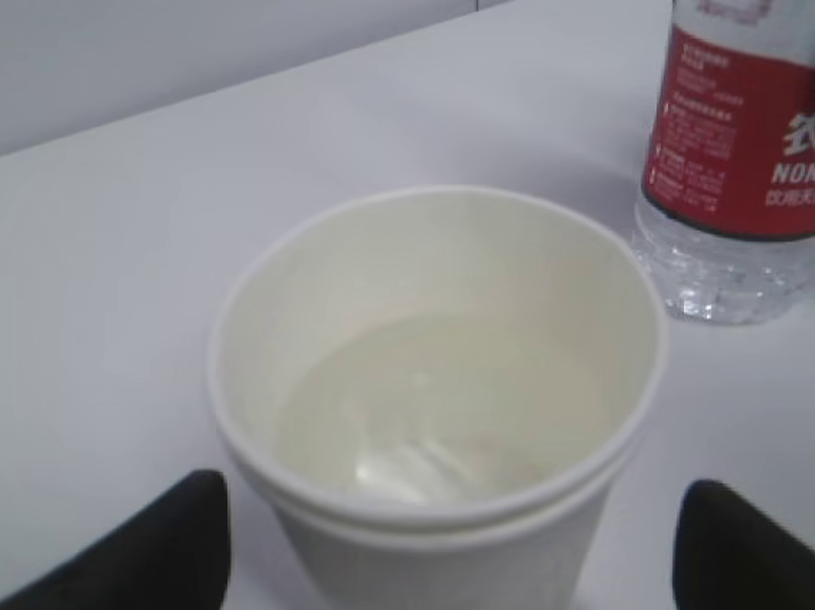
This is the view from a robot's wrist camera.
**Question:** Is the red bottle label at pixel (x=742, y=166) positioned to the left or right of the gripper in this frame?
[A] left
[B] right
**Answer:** [B] right

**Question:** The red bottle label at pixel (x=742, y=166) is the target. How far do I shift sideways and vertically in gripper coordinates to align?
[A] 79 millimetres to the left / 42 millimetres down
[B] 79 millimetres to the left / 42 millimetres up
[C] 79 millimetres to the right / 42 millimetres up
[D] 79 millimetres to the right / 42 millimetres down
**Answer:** [C] 79 millimetres to the right / 42 millimetres up

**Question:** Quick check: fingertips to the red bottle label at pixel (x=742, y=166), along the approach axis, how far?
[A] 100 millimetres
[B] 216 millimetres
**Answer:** [A] 100 millimetres

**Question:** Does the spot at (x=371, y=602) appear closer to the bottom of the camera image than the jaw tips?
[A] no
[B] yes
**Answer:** [B] yes

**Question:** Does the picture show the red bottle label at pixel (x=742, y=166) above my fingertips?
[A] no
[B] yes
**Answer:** [B] yes

